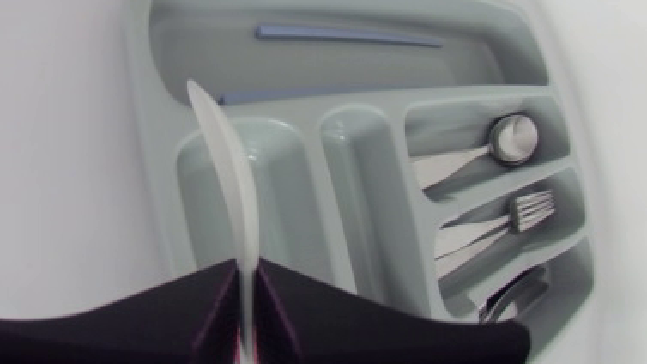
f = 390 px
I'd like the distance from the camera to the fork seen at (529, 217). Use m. 0.32 meters
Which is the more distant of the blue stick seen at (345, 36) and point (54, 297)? the blue stick seen at (345, 36)
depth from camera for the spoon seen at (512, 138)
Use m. 0.32 meters
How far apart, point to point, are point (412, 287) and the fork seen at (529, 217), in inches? 7 inches
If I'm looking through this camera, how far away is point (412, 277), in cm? 20 centimeters
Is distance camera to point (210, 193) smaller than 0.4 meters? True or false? true
